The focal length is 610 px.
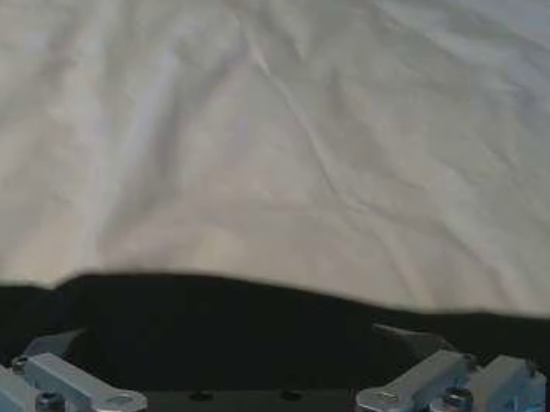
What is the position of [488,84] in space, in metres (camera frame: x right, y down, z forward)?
(0.272, -0.157, 0.818)

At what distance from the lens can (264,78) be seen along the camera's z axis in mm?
643

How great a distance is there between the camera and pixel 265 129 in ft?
1.70

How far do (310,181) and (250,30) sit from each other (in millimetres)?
407

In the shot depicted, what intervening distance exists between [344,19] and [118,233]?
77.2cm

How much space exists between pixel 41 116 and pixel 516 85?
628 millimetres

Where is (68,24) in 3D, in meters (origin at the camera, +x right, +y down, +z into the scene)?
(-0.242, -0.214, 0.690)

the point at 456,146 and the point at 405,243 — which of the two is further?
the point at 456,146

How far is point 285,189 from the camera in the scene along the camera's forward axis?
1.442ft

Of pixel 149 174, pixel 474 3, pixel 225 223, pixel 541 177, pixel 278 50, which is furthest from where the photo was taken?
pixel 474 3

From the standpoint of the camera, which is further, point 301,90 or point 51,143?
point 301,90

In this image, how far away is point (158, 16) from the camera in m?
0.78

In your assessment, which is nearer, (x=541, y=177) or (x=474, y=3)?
(x=541, y=177)

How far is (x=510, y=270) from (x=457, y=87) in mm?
408

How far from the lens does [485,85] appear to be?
806 millimetres

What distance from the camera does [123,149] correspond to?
442 mm

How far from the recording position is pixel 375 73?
76.8cm

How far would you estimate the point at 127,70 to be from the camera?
584 millimetres

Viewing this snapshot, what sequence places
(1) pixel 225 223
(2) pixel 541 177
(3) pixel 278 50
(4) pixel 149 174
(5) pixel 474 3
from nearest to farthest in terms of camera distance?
(1) pixel 225 223, (4) pixel 149 174, (2) pixel 541 177, (3) pixel 278 50, (5) pixel 474 3

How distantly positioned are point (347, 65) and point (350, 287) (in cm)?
48.6

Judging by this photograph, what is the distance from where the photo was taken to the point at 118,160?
16.78 inches

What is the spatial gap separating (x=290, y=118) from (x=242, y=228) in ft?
0.67

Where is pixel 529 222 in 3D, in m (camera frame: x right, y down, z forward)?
(0.193, 0.012, 0.494)
